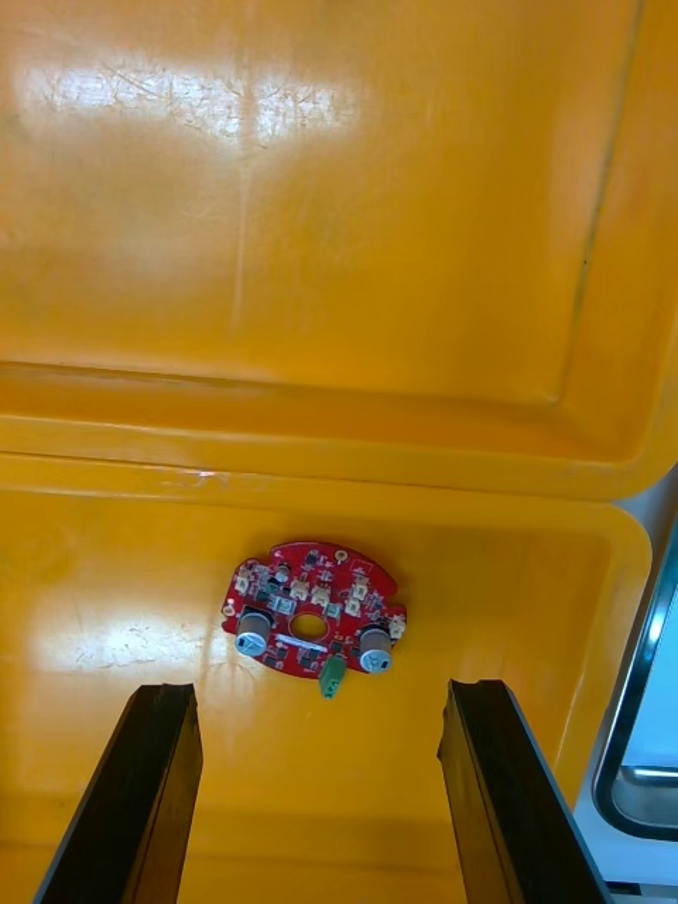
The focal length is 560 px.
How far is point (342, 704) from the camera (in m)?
0.310
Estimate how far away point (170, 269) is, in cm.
24.4
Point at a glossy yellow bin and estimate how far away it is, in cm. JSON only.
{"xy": [95, 585], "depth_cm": 28.7}
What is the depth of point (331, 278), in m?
0.245
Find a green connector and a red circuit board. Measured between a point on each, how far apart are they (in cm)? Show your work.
Green connector: at (332, 673), depth ≈ 28.7 cm
Red circuit board: at (349, 595), depth ≈ 27.2 cm
Gap in the image plane ≈ 4.6 cm
Depth gap = 28.7 − 27.2 = 1.5 cm
Total distance = √(gap in the image plane² + depth gap²) = √(4.6² + 1.5²) = 4.8 cm
